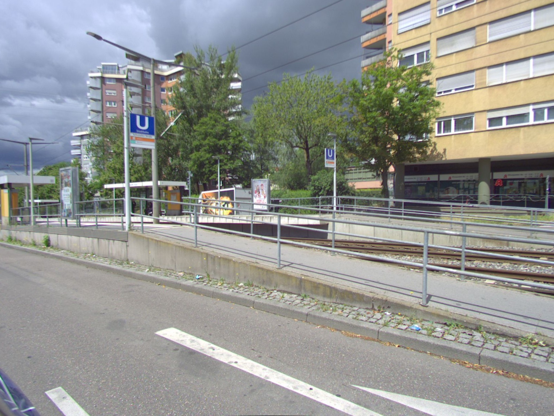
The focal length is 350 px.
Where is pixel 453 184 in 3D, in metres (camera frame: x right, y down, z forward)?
(14.23, -1.80, 28.00)

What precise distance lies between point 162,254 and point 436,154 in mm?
22715

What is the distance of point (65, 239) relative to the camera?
12563 mm

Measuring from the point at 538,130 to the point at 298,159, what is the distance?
26.7 metres

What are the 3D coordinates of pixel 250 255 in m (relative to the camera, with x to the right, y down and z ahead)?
(-0.53, 0.90, 6.77)

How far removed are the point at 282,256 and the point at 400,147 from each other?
65.1ft

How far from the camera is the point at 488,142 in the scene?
74.7 ft

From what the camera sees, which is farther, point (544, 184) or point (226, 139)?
point (226, 139)

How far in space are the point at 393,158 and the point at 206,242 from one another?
750 inches

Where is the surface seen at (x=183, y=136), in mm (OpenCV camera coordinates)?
(-14830, -11034, 54386)

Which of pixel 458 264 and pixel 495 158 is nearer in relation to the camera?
pixel 458 264

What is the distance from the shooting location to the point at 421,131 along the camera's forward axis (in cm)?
2212

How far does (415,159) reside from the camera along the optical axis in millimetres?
23672

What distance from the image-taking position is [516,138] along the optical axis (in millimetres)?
21709

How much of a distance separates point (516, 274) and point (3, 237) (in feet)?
81.5

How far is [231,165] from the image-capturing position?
48.7 metres

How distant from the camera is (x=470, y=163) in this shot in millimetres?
26986

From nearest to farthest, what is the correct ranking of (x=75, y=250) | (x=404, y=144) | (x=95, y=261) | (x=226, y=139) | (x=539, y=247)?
(x=95, y=261) → (x=539, y=247) → (x=75, y=250) → (x=404, y=144) → (x=226, y=139)

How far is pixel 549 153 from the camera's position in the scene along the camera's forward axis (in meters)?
21.5

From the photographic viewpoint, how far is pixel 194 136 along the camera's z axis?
54013 millimetres

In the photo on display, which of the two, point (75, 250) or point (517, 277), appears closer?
point (517, 277)

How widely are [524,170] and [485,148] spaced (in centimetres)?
436

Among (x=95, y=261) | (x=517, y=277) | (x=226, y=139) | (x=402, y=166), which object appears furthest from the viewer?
(x=226, y=139)
